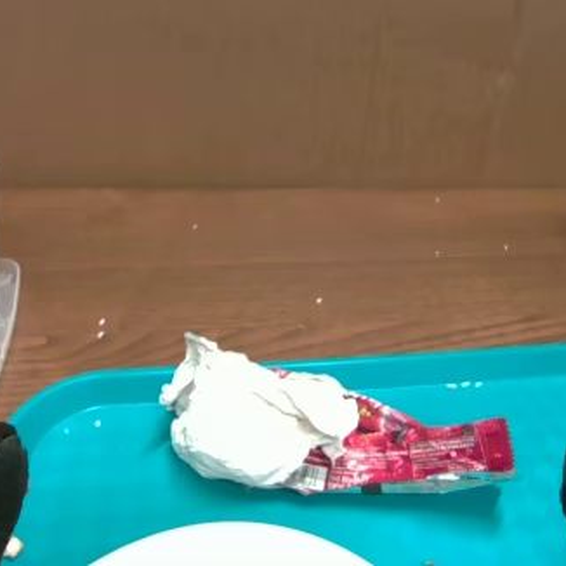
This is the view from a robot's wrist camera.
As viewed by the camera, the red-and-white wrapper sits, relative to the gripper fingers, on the right.
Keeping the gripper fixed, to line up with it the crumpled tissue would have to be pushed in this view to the right.
